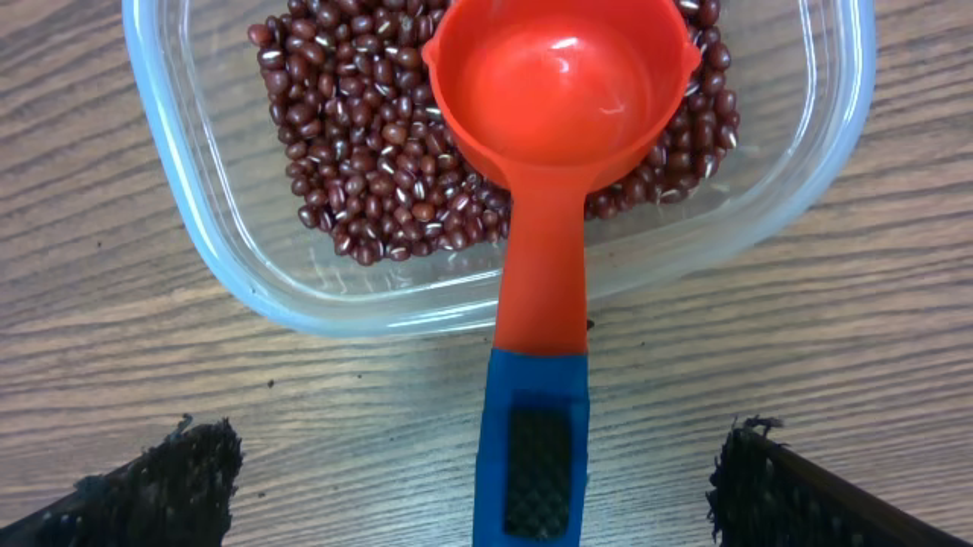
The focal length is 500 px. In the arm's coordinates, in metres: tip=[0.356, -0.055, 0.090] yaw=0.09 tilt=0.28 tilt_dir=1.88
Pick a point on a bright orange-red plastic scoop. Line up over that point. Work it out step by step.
Bright orange-red plastic scoop: at (558, 73)
Spot straight below the gripper: (484, 432)
Gap right in the picture ≈ 0.018 m
Gap up in the picture ≈ 0.084 m
Picture right, in the arm's axes = (cos(yaw), sin(yaw)) = (cos(0.09), sin(0.09)) = (0.996, 0.090)
Picture up, in the arm's axes = (-sin(yaw), cos(yaw)) = (-0.090, 0.996)
Move = gap right × picture right + gap up × picture up = 0.018 × (0.996, 0.090) + 0.084 × (-0.090, 0.996) = (0.010, 0.085) m
Target = tip + move = (0.356, -0.055) + (0.010, 0.085) = (0.366, 0.030) m
Distance to move = √(0.010² + 0.085²) = 0.086 m
Lined up already (within 0.02 m)? 0.086 ≥ 0.02, so no
